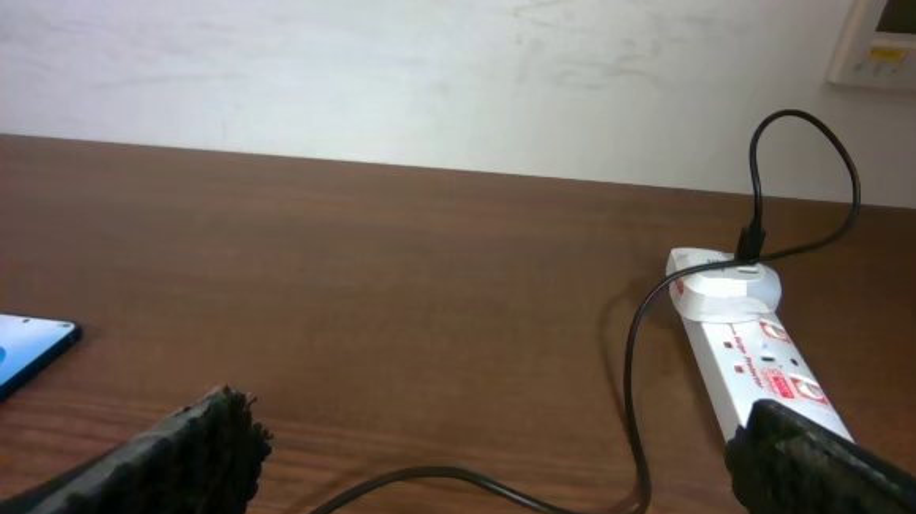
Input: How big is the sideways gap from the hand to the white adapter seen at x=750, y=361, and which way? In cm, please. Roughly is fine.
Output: Maybe 16 cm right.
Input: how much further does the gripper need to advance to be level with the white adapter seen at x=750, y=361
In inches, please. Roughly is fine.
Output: About 8 in along the axis.
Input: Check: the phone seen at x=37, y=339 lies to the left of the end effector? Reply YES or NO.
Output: YES
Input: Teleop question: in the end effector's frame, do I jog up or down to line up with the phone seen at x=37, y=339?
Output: Move the gripper down.
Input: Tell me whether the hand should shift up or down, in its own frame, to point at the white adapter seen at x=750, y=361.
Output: It's down.
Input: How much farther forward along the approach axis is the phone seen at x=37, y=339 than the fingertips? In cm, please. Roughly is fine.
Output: About 19 cm along the axis.
